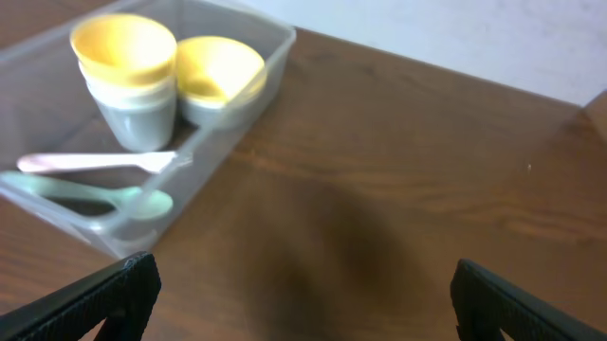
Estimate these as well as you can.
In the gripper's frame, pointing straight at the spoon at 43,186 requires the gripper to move down.
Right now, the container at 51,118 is 36cm from the gripper tips.
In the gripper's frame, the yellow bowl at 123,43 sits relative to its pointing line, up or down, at 6cm up.
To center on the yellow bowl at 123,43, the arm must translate left.
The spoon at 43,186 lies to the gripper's left.
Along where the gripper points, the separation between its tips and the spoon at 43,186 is 18cm.
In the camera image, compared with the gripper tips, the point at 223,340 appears lower.
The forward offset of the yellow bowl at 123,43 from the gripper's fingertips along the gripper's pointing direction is 23cm.
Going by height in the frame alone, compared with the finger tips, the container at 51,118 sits higher.
